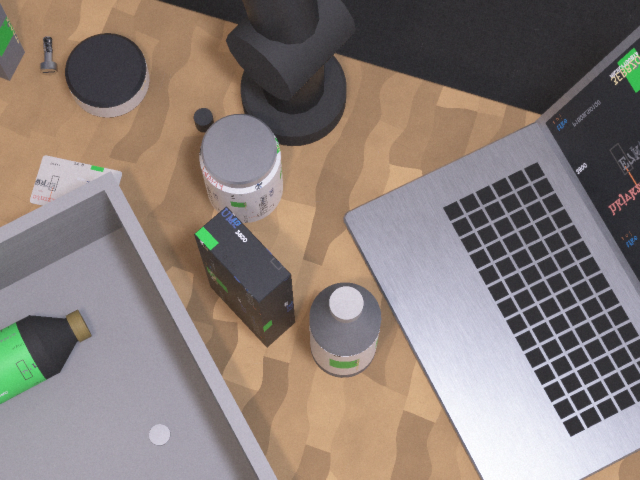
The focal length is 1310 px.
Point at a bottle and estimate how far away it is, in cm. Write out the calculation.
Pixel: (37, 350)
Endpoints: (20, 320), (50, 377)
Size in the image = √((50 - 20)² + (377 - 320)²) = 64 px
True size ≈ 6.2 cm
Distance = focal length · true size / size in the image = 1310 · 6.2 / 64 = 126.9 cm
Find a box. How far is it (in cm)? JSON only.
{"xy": [247, 276], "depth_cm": 114.6}
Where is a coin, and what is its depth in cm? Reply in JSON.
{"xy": [159, 434], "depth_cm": 128.4}
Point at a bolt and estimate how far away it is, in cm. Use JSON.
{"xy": [48, 58], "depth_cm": 139.2}
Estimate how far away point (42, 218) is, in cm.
122.9
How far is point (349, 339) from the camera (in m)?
1.179
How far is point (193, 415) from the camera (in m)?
1.292
